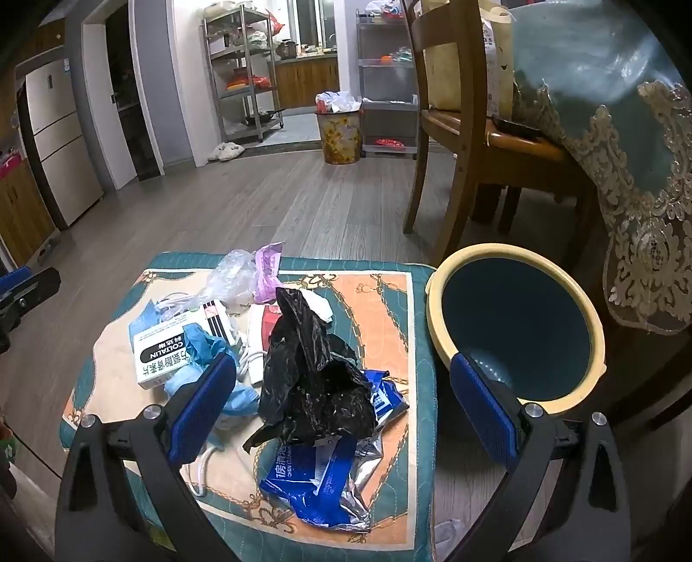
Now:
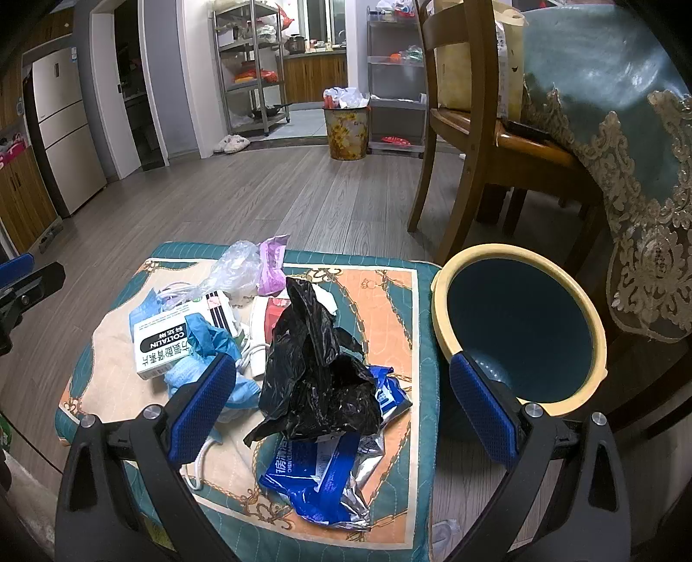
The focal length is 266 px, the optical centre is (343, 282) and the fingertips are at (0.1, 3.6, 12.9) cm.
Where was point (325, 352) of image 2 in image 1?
[316, 359]
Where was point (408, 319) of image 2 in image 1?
[404, 322]
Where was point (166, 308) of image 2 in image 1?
[165, 318]
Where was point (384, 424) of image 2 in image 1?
[381, 427]
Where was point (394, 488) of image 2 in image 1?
[393, 490]
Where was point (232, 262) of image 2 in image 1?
[227, 271]
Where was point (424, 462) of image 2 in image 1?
[422, 463]
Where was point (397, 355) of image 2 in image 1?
[393, 358]
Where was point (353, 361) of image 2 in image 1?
[347, 366]
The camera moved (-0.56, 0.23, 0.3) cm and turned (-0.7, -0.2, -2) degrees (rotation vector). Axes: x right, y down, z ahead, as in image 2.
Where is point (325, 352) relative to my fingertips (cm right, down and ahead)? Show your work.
Match in image 1: (316, 359)
Lens distortion: small
Corrected for the turn = (316, 359) rotated by (0.7, 0.2, 2) degrees = (314, 354)
Disparity in x = 314 - 325 = -11 px
Pixels from centre = 314 - 343 = -29 px
Depth = (focal length × move right - pixels from centre × move ahead) / disparity = (266 × (-0.56) - (-29) × 0.3) / (-11) = (-148.96 - (-8.7)) / (-11) = -140.26 / (-11) = 12.8 cm
Right of the camera = (x - centre x) × depth / focal length = (325 - 343) × 12.8 / 266 = -0.9 cm
Down from the camera = (y - centre y) × depth / focal length = (352 - 282) × 12.8 / 266 = 3.4 cm
Offset = (right, down, depth) - fingertips = (-0.9, 3.4, 12.8) - (0.1, 3.6, 12.9) = (-1.0, -0.2, -0.1) cm
If I closed now, would that point be between the fingertips? yes
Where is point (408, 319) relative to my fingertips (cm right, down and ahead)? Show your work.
Match in image 1: (404, 322)
Lens distortion: small
Corrected for the turn = (404, 322) rotated by (0.7, 0.2, 2) degrees = (403, 321)
Disparity in x = 403 - 408 = -5 px, too small to triangulate
Depth ≈ 29.8 cm
Right of the camera ≈ 7.5 cm
Down from the camera ≈ 4.2 cm
Offset = (right, down, depth) - fingertips = (7.5, 4.2, 29.8) - (0.1, 3.6, 12.9) = (7.4, 0.6, 16.9) cm
If I closed now, would that point be between the fingertips? no
